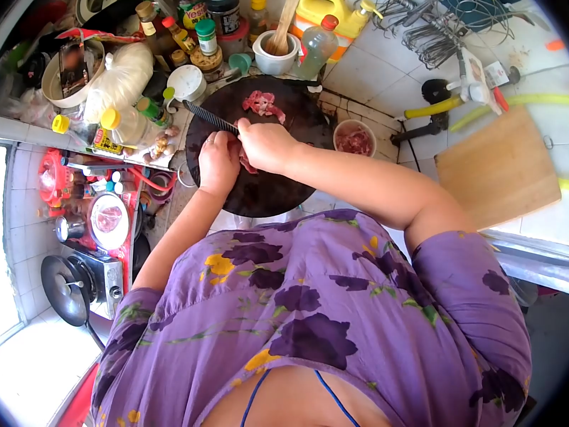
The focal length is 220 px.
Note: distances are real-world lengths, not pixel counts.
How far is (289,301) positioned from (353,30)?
50.1 centimetres

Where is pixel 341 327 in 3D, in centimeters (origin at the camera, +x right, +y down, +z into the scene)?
(4.5, 8.8, 15.0)

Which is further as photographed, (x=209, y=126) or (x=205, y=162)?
(x=209, y=126)

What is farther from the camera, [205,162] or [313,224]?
[205,162]

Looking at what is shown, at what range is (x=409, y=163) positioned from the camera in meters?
0.762

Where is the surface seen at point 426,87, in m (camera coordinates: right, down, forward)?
(0.432, -0.370, 0.470)

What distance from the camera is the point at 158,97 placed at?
0.355 m

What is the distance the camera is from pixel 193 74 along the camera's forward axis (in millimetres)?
355

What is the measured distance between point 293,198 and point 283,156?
0.160m

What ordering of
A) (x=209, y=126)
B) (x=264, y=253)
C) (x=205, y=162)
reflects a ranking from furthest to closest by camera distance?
(x=209, y=126) → (x=205, y=162) → (x=264, y=253)

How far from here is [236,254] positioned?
0.234 m

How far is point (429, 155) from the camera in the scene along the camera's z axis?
621 mm

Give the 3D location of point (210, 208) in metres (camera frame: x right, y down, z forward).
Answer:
(-0.126, -0.008, 0.361)

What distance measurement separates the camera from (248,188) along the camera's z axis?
17.89 inches

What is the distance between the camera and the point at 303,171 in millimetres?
317

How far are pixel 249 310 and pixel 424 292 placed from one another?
157mm

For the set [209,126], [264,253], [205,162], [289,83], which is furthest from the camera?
[289,83]

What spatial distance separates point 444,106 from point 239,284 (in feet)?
1.584

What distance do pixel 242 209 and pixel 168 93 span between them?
302mm

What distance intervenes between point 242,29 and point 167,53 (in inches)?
7.01

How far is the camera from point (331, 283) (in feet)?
0.602

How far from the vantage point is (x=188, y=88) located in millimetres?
362
